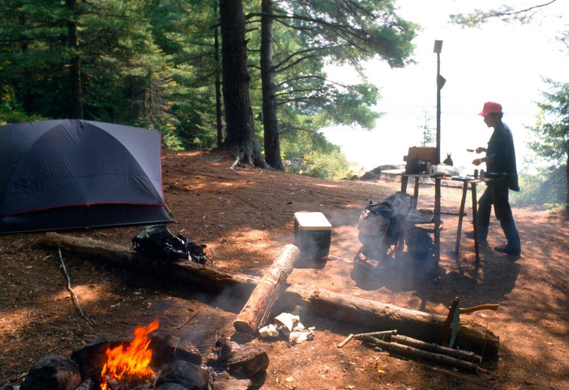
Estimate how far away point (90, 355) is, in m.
2.801
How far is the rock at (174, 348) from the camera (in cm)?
304.7
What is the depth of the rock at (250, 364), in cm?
297.7
